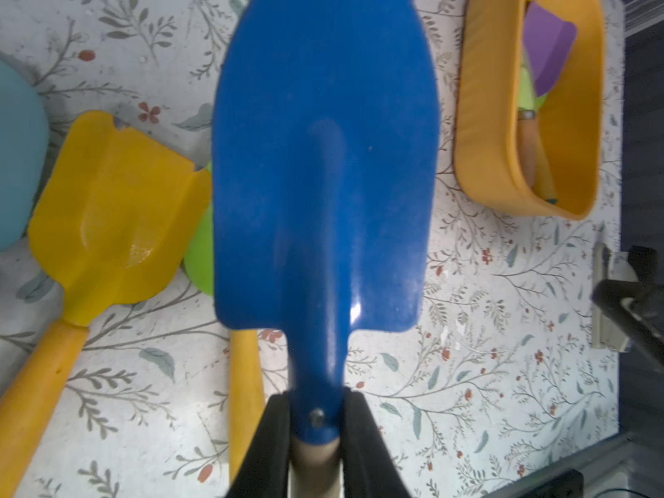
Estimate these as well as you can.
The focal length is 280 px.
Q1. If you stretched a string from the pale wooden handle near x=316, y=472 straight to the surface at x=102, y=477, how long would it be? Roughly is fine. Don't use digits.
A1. one hundred fifty-four millimetres

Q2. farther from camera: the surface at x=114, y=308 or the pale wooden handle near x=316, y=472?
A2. the surface at x=114, y=308

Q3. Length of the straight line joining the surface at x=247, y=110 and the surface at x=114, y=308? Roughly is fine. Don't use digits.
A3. one hundred forty-five millimetres

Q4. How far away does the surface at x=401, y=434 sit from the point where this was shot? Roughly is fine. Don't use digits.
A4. two hundred fifty-eight millimetres

